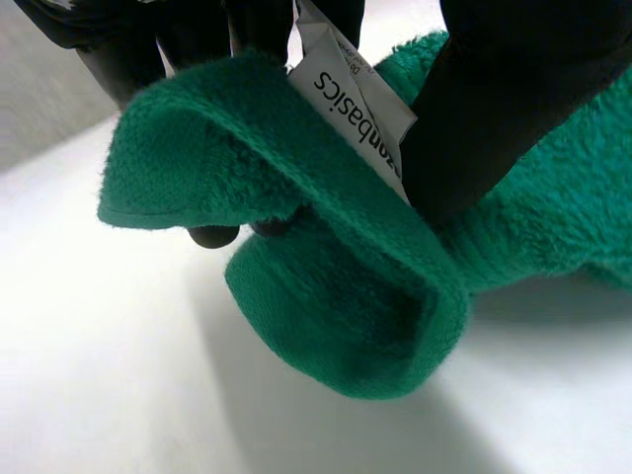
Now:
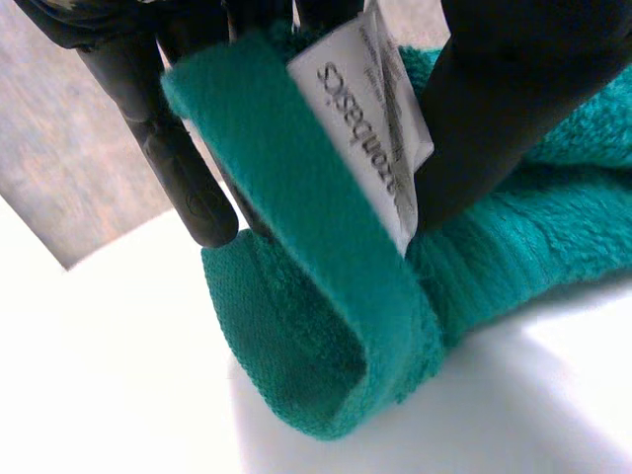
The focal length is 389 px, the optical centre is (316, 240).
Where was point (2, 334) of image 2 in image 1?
out of view
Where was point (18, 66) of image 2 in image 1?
out of view
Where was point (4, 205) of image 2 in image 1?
out of view
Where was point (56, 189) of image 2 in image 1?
out of view
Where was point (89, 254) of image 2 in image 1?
out of view
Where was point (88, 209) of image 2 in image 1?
out of view
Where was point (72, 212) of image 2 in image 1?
out of view
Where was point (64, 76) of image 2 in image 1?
out of view
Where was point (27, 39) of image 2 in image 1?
out of view
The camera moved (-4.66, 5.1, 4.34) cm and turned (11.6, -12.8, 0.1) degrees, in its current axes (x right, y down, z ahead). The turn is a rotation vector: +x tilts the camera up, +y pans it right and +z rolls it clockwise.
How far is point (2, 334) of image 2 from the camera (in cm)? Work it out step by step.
Same point in image 1: out of view, so can't triangulate
Depth ≈ 40.5 cm
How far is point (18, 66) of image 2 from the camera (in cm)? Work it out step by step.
Same point in image 1: out of view, so can't triangulate
Depth ≈ 50.7 cm
